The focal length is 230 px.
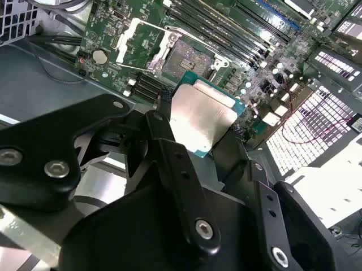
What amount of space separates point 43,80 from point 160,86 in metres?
0.154

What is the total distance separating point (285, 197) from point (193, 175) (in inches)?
2.12

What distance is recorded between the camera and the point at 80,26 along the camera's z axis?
30.9cm

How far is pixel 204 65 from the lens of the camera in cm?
32.0

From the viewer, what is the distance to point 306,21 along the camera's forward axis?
0.279m

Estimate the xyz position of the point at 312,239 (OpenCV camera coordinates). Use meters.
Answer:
(0.052, 0.041, 0.087)

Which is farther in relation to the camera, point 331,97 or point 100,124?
point 331,97

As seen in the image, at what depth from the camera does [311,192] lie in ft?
0.867

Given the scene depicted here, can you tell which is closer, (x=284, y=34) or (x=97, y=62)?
(x=284, y=34)

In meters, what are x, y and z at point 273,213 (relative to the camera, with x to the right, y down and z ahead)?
(0.036, 0.030, 0.084)

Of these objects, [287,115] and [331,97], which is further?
[287,115]

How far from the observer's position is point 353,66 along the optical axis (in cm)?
24.5

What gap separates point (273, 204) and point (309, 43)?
0.973 feet

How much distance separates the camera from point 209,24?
0.949ft

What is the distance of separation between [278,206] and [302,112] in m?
0.261

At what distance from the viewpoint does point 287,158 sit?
0.976ft

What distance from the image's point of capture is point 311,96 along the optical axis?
0.305 m
